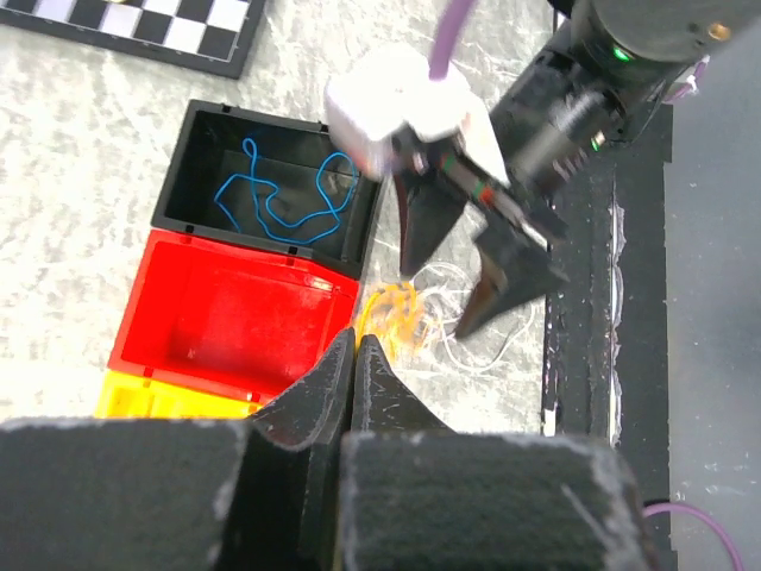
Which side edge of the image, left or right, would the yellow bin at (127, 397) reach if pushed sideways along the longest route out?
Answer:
right
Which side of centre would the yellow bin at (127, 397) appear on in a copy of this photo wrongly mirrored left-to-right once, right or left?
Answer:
right
